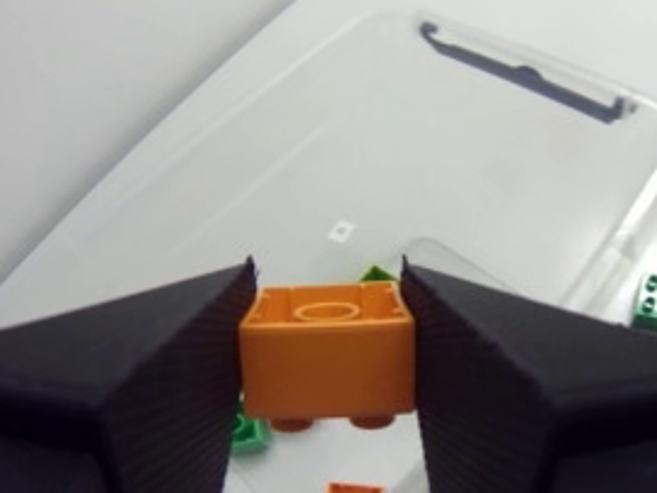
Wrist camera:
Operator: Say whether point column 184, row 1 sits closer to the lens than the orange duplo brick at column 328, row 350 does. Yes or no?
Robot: No.
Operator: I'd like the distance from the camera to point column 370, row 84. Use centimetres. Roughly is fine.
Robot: It's about 30 centimetres away.
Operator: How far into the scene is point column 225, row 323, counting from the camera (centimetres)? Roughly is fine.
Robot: The camera is 9 centimetres from point column 225, row 323.
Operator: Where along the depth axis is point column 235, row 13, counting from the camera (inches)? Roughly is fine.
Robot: Around 24 inches.
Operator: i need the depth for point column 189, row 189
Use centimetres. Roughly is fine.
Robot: Approximately 26 centimetres.
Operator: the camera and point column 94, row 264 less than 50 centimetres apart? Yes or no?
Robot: Yes.
